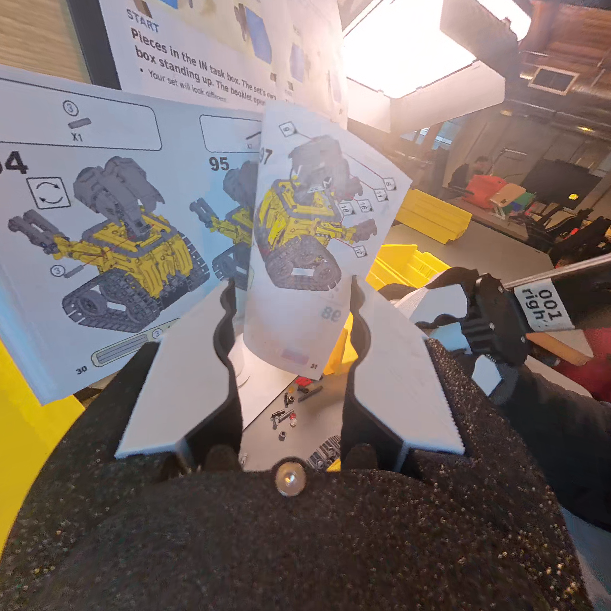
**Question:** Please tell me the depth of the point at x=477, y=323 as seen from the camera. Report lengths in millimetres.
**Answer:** Somewhere near 209 millimetres.

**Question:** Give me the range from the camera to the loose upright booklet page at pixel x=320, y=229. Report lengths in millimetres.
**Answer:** I'd estimate 158 millimetres.

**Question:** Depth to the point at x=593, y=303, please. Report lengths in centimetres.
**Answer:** I'd say 18.2 centimetres.

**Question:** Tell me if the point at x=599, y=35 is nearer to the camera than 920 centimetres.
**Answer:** yes

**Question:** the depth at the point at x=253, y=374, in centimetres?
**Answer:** Roughly 36.2 centimetres from the viewpoint.

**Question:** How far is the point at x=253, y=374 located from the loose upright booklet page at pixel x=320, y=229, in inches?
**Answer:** 10.2 inches

